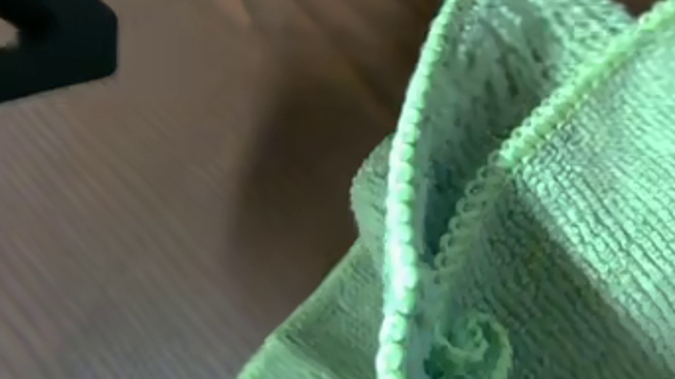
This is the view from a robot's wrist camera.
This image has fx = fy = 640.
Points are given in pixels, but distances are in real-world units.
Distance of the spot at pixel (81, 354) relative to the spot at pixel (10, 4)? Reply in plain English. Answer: The distance is about 12.8 centimeters.
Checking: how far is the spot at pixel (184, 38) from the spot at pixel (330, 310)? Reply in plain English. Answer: I'd say 13.4 centimeters.
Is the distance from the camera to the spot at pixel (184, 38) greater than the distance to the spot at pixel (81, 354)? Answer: Yes
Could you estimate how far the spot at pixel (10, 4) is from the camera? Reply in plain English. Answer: The camera is 12.8 centimeters from the spot at pixel (10, 4).
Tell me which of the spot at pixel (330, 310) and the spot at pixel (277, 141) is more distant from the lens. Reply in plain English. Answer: My answer is the spot at pixel (277, 141).
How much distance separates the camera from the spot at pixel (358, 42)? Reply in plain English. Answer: 23.5 centimeters.
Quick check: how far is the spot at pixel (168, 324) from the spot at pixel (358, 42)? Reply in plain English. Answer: Just about 11.6 centimeters.
